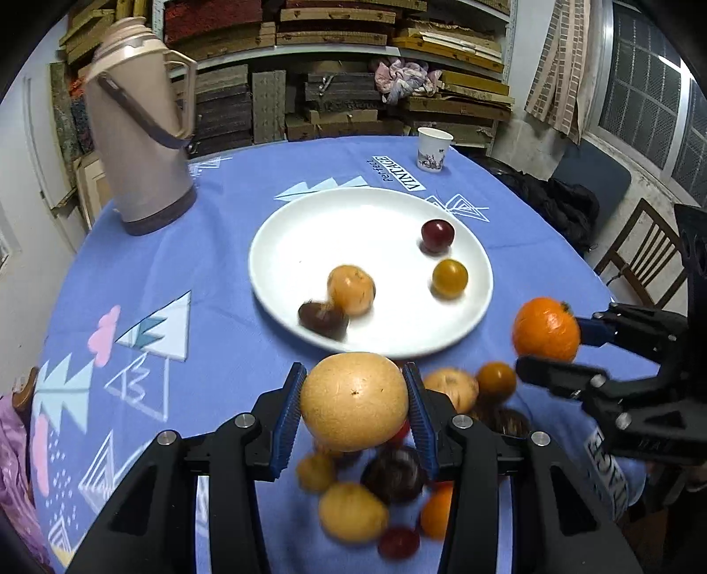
> Shifting my gaze from the paper cup @ column 433, row 142 to the beige thermos jug @ column 160, row 188 in this shot, do my eyes move right or left? Answer in JSON.
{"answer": "left"}
> If this photo were rotated a full 360 degrees, would the beige thermos jug @ column 160, row 188 end up to the right or left of the pale yellow fruit @ column 352, row 515? Answer in JSON.
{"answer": "left"}
> When painting this scene from back to front, would the pale yellow fruit @ column 352, row 515 be painted before the dark brown chestnut-like fruit @ column 327, row 319? Answer in JSON.
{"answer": "no"}
> Switching sharp focus from the beige thermos jug @ column 160, row 188 to the dark brown chestnut-like fruit @ column 327, row 319, should the focus distance move nearer or farther? Answer in JSON.
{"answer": "nearer"}
> In a depth visualization where nearer surfaces are drawn brighter, which would appear brighter, the beige thermos jug @ column 160, row 188 or the pale yellow fruit @ column 352, row 515? Answer in JSON.
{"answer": "the pale yellow fruit"}
